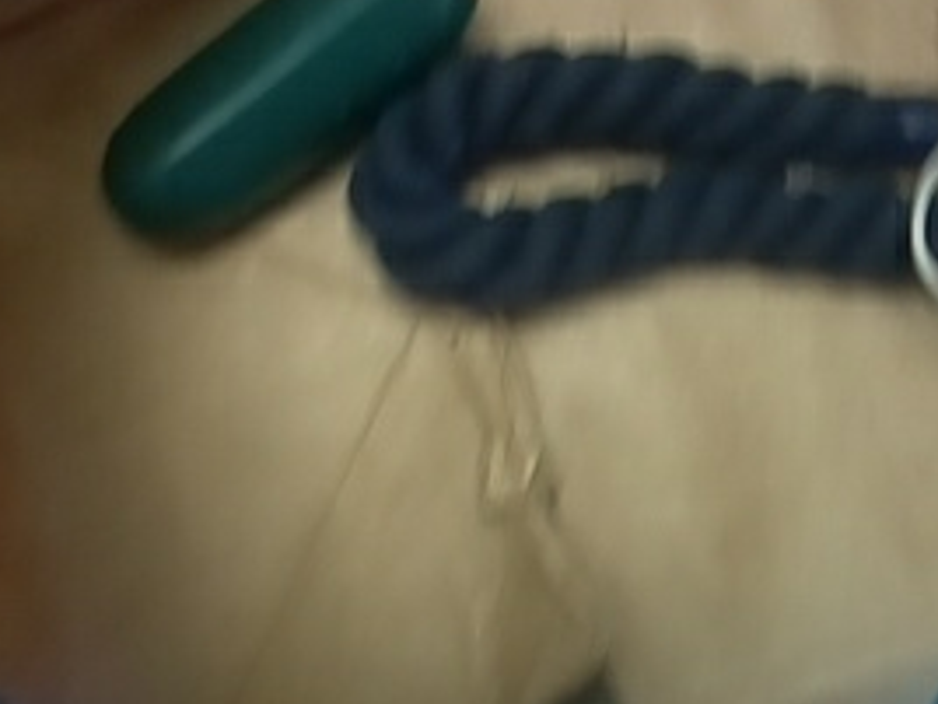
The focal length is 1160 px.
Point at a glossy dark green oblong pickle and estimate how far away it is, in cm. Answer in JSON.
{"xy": [358, 22], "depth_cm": 18.6}
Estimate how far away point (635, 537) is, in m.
0.20
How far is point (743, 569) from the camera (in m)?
0.20
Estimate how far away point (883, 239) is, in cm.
19.1
